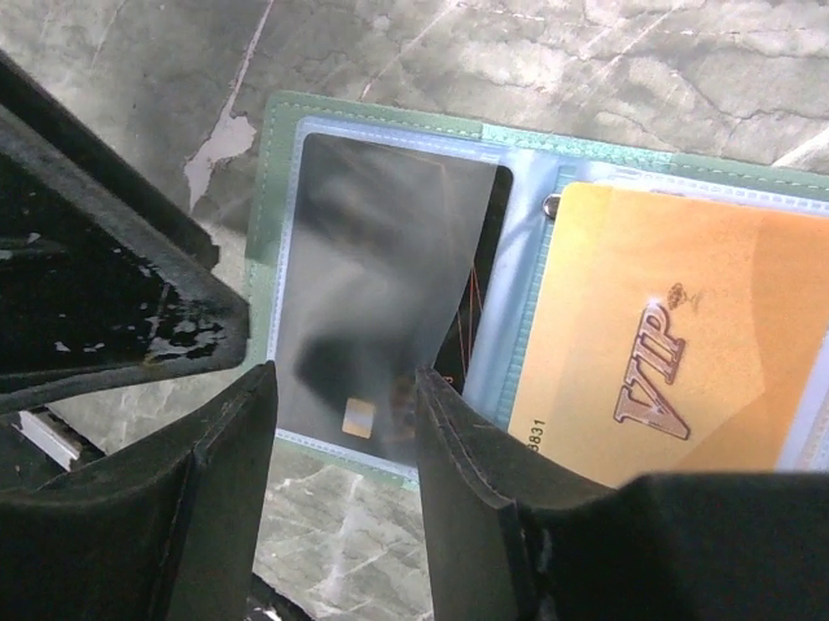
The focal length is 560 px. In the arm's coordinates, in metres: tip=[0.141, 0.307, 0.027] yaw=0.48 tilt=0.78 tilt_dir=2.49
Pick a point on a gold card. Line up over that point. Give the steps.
Gold card: at (691, 287)
Spot straight below the gripper: (359, 367)
Offset right in the image ≈ 0.079 m
Offset up in the image ≈ 0.028 m
Image right, in the arm's axes = (cos(yaw), sin(yaw)) = (cos(0.48), sin(0.48)) = (0.887, 0.462)
Image up, in the arm's axes = (-sin(yaw), cos(yaw)) = (-0.462, 0.887)
Move = offset right × image right + offset up × image up = 0.079 × (0.887, 0.462) + 0.028 × (-0.462, 0.887) = (0.057, 0.061) m
Target = tip + move = (0.141, 0.307) + (0.057, 0.061) = (0.198, 0.368) m
Distance to move = √(0.057² + 0.061²) = 0.083 m
Lined up before the move (within 0.02 m)? 0.083 ≥ 0.02, so no
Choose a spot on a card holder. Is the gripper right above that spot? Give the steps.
Card holder: at (545, 161)
Spot straight below the gripper: (359, 367)
Offset right in the image ≈ 0.048 m
Offset up in the image ≈ 0.055 m
Image right, in the arm's axes = (cos(yaw), sin(yaw)) = (cos(0.48), sin(0.48)) = (0.887, 0.462)
Image up, in the arm's axes = (-sin(yaw), cos(yaw)) = (-0.462, 0.887)
Move = offset right × image right + offset up × image up = 0.048 × (0.887, 0.462) + 0.055 × (-0.462, 0.887) = (0.017, 0.071) m
Target = tip + move = (0.141, 0.307) + (0.017, 0.071) = (0.158, 0.378) m
Distance to move = √(0.017² + 0.071²) = 0.073 m
Lined up (within 0.02 m)? 0.073 ≥ 0.02, so no
